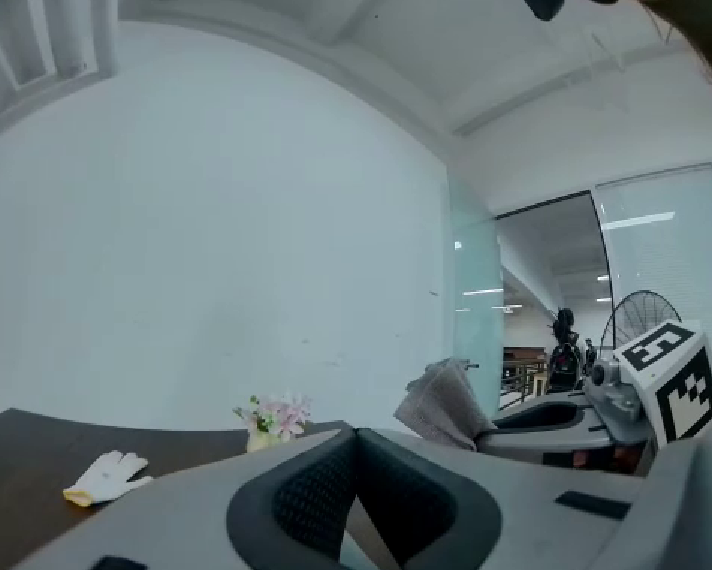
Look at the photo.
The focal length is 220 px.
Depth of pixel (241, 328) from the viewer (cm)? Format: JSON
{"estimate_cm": 71.8}
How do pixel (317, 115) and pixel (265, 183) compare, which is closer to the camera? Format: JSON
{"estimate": "pixel (265, 183)"}
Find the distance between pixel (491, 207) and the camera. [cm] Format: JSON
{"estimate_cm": 216.7}
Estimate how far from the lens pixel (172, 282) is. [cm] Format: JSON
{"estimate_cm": 62.1}
